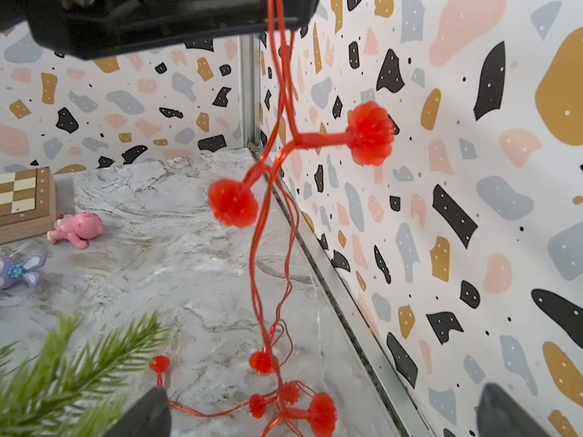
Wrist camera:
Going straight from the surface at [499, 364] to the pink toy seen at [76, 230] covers 51.8 centimeters.
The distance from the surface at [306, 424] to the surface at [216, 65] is 59.0 centimeters.
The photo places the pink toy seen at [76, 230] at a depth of 52.1 centimeters.
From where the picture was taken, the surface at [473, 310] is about 29.8 centimeters away.
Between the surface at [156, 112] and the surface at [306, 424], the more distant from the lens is the surface at [156, 112].
